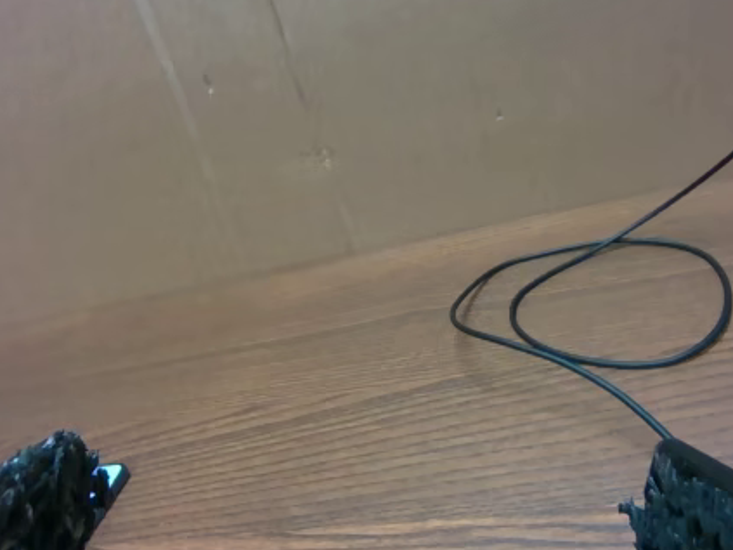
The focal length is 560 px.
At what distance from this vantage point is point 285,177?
0.626 m

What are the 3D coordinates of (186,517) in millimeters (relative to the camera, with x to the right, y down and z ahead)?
(-115, 155, 365)

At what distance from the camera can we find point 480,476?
0.321 meters

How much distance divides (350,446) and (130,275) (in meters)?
0.468

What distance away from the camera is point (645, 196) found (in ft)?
1.807

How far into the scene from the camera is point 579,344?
391 mm

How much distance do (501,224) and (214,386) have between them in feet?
1.094

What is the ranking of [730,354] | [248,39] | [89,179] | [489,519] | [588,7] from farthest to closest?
[89,179]
[248,39]
[588,7]
[730,354]
[489,519]

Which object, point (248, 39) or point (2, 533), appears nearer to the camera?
point (2, 533)

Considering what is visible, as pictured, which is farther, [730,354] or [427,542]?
[730,354]

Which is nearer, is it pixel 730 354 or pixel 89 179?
pixel 730 354

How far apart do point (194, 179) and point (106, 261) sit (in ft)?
0.583

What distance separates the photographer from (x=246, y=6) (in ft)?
1.812

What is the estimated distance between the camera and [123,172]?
2.164ft

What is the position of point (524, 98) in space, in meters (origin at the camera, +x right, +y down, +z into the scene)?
(0.155, -0.174, 0.543)

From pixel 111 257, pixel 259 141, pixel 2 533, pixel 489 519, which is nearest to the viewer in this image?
pixel 2 533

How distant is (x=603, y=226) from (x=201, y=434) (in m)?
0.399

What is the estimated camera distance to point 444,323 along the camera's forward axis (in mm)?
469

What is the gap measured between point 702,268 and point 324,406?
30.5 cm

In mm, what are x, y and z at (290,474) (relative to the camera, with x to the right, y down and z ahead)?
(-50, 130, 372)

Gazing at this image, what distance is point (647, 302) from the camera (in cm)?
40.7

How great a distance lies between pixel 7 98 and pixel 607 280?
26.38 inches

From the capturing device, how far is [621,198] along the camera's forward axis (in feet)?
1.856
